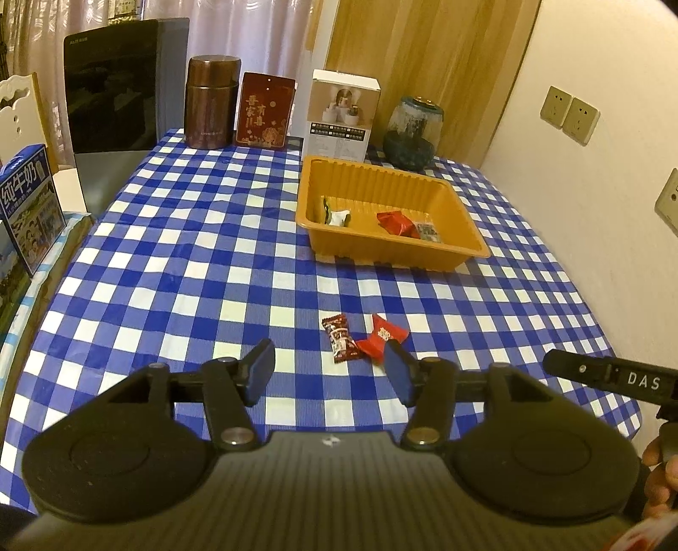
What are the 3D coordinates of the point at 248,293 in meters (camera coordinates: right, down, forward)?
(-0.095, 0.029, 0.358)

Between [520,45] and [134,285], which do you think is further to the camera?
[520,45]

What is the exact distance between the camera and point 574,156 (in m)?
0.498

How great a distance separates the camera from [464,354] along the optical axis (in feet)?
1.144

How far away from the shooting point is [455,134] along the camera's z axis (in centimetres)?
76.1

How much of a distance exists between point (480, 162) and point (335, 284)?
0.702m

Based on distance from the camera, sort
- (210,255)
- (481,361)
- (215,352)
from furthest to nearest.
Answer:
1. (210,255)
2. (481,361)
3. (215,352)

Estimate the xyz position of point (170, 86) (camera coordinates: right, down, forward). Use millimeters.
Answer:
(-466, -532, 729)

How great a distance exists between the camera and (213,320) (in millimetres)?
320

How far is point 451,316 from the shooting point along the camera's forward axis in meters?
0.392

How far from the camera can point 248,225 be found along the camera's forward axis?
1.464 feet

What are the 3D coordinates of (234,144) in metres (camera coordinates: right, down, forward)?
(-0.209, -0.269, 0.632)

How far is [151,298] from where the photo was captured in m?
0.316

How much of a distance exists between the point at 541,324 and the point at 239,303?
44.1 centimetres

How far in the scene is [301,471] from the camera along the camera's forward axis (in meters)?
0.050

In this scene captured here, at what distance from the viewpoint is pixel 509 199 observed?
724 mm

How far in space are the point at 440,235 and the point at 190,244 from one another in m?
0.398

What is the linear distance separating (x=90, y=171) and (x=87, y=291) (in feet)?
2.344

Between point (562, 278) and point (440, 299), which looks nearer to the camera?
point (440, 299)

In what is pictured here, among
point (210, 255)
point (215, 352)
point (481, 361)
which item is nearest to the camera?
point (215, 352)

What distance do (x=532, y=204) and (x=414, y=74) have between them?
1.389ft

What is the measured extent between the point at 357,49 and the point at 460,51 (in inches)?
10.29

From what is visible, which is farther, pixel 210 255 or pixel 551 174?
pixel 551 174
